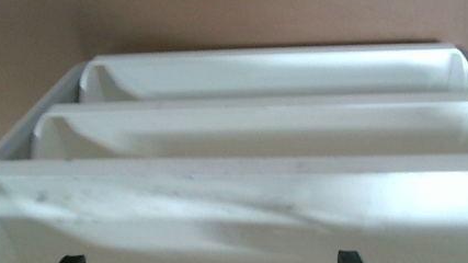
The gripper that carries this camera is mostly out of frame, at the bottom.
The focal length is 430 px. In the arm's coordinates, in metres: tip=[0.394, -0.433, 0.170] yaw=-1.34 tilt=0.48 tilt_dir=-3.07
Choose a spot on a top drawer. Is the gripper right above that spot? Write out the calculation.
Top drawer: at (260, 218)
Spot straight below the gripper: (220, 223)
Error right in the picture ≈ 0.017 m
Error up in the picture ≈ 0.004 m
Picture right, in the arm's axes = (cos(yaw), sin(yaw)) = (cos(-1.34), sin(-1.34)) = (0.229, -0.973)
Picture up, in the arm's axes = (-sin(yaw), cos(yaw)) = (0.973, 0.229)
Move = error right × picture right + error up × picture up = 0.017 × (0.229, -0.973) + 0.004 × (0.973, 0.229) = (0.008, -0.016) m
Goal = tip + move = (0.394, -0.433) + (0.008, -0.016) = (0.402, -0.449) m
Length of the move = √(0.008² + (-0.016)²) = 0.018 m
Lined up (within 0.02 m)? 0.018 < 0.02, so yes
